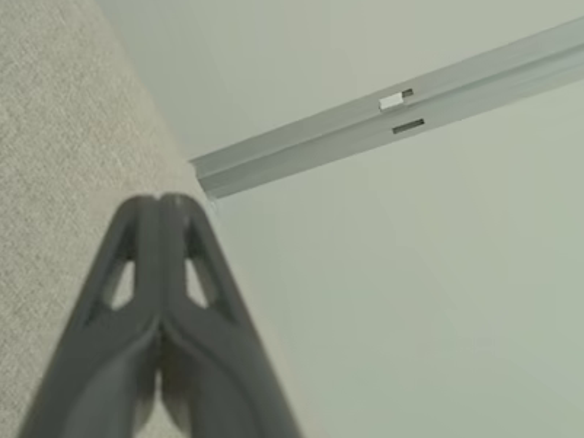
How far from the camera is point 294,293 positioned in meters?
0.87

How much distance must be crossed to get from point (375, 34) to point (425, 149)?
138 millimetres

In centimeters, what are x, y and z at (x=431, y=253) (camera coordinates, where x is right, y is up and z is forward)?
(14.8, -3.6, 82.6)

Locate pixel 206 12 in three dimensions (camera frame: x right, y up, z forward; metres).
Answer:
(-0.079, 0.196, 0.662)

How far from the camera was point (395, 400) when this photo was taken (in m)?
0.97

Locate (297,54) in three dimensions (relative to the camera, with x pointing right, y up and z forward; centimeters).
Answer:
(0.6, 15.6, 68.0)

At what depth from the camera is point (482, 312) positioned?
87.3cm

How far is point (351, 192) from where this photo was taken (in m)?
0.79

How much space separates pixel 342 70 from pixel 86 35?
377 millimetres

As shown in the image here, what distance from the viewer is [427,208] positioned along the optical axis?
0.79 m

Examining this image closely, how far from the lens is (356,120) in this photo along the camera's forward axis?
28.46 inches

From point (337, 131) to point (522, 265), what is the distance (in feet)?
0.84

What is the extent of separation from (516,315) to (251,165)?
348mm

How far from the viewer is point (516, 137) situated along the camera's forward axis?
2.411 feet

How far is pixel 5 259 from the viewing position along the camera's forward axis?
0.736 feet

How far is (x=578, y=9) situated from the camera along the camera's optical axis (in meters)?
0.65
